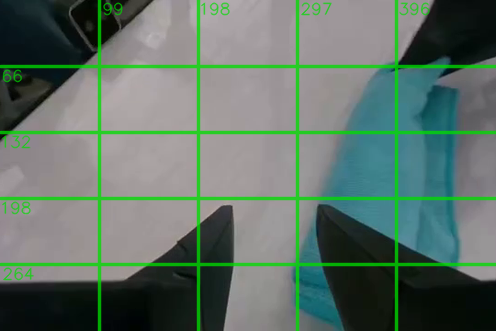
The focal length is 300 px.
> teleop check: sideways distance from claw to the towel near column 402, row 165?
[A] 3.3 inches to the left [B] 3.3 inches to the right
B
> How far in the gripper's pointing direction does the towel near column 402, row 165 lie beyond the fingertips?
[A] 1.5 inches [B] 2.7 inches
B
